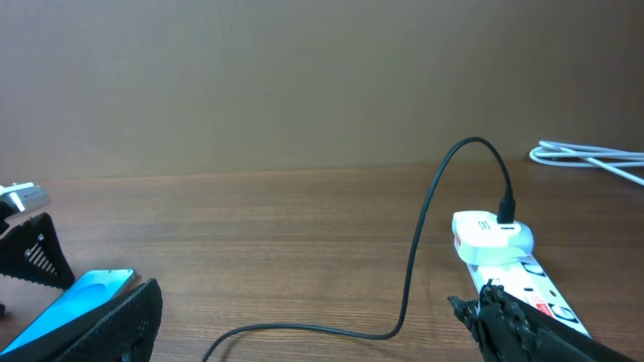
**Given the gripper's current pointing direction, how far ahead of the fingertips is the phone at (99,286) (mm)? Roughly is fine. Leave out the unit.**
212

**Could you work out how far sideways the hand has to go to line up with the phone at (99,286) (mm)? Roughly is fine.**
left by 253

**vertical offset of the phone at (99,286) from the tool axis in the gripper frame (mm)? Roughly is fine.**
down by 193

